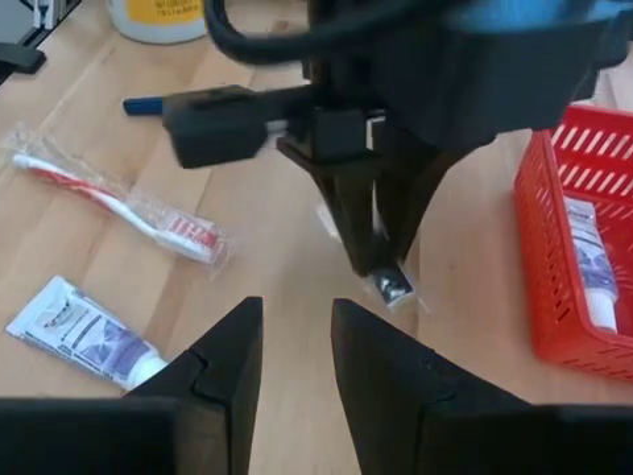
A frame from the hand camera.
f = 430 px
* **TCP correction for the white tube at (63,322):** left 11.2 cm and down 5.9 cm
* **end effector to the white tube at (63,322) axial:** 9.1 cm
